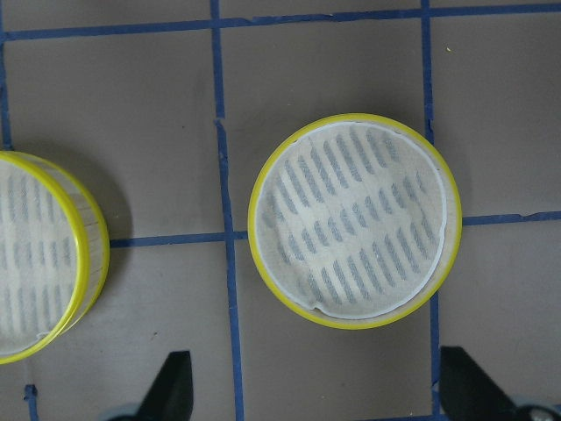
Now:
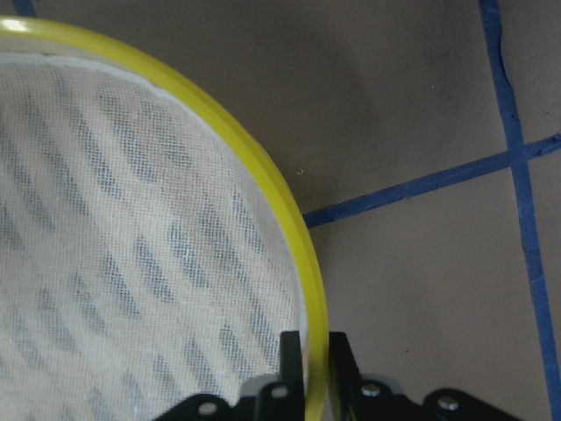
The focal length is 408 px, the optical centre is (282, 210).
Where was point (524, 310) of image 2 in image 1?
[223, 322]
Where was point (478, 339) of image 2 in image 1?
[196, 334]
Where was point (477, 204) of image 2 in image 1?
[204, 256]
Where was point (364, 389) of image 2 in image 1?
on the gripper
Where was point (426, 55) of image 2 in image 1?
[188, 176]
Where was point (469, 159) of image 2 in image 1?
[203, 231]
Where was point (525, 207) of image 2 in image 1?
[229, 263]
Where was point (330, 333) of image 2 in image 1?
on the gripper
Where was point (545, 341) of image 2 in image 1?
[234, 345]
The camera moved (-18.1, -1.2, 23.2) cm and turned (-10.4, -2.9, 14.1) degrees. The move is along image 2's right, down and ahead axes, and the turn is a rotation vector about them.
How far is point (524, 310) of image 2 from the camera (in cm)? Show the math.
Same point in image 1: (223, 322)
Lens distortion: small
Corrected for the turn = (223, 322) rotated by (10.4, 2.9, -14.1) degrees = (264, 254)
Parallax in x = 264 - 524 = -260 px
Pixels from centre = 264 - 282 = -18 px
Depth = (focal length * move right - pixels from centre * move ahead) / parallax = (408 * (-18.1) - (-18) * 23.2) / (-260) = (-7384.8 - (-417.6)) / (-260) = -6967.2 / (-260) = 26.8 cm
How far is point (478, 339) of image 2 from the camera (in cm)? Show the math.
Same point in image 1: (196, 334)
Lens distortion: small
Corrected for the turn = (196, 334) rotated by (10.4, 2.9, -14.1) degrees = (243, 270)
Parallax in x = 243 - 478 = -235 px
Pixels from centre = 243 - 282 = -39 px
Depth = (focal length * move right - pixels from centre * move ahead) / parallax = (408 * (-18.1) - (-39) * 23.2) / (-235) = (-7384.8 - (-904.8)) / (-235) = -6480 / (-235) = 27.6 cm
